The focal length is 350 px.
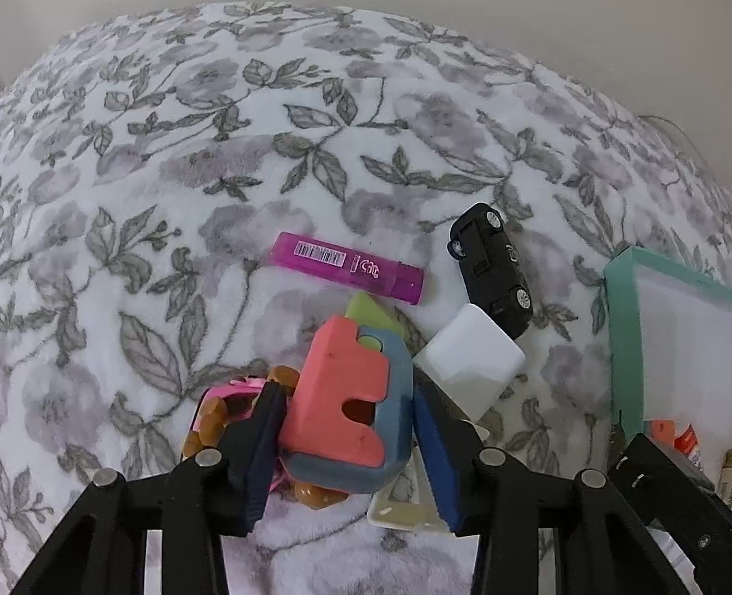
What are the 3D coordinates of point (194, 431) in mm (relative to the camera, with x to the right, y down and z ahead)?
(-70, 56, 127)

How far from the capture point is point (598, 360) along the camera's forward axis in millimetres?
180

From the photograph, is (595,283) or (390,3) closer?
(595,283)

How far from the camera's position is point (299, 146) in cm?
20.8

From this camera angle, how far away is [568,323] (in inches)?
7.38

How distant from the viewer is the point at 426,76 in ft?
0.856

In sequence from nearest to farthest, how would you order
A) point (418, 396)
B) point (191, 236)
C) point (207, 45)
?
1. point (418, 396)
2. point (191, 236)
3. point (207, 45)

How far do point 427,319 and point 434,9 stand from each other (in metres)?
0.370

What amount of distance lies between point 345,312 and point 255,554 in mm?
130

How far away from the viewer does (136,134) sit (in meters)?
0.217

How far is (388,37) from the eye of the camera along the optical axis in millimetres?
285

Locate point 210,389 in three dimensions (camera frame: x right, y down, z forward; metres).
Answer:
(-0.070, 0.041, 0.144)

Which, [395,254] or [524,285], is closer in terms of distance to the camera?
[524,285]

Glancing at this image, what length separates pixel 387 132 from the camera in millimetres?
221

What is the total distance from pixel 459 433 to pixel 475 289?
0.347 ft

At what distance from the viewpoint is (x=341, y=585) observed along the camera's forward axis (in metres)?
0.127

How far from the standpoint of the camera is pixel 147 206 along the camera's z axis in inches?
7.49

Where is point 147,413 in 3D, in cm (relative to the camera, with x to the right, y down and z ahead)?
(-11.0, 5.9, 14.8)

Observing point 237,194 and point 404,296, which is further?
point 237,194

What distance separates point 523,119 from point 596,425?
0.240m

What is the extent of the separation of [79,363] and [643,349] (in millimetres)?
320

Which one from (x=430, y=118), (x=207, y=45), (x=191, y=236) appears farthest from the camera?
(x=207, y=45)

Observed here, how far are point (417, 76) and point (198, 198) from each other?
206 millimetres
